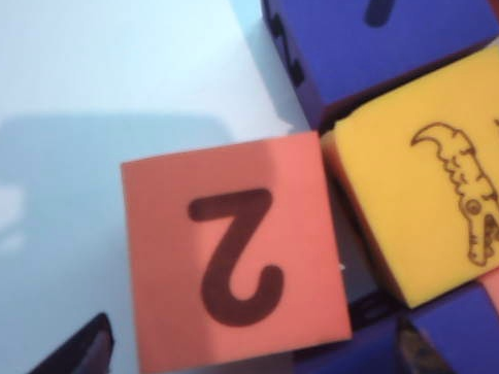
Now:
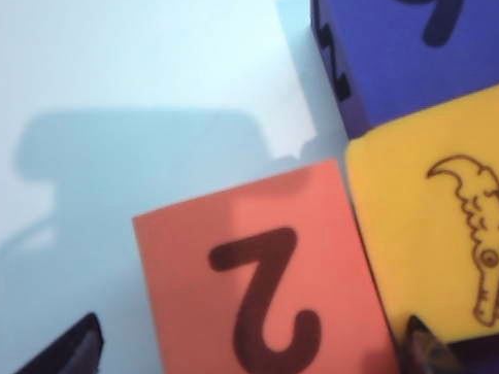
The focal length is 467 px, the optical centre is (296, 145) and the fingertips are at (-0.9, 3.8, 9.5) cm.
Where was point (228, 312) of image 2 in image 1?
[200, 262]
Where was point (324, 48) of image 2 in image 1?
[276, 37]
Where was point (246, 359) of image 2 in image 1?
[213, 305]
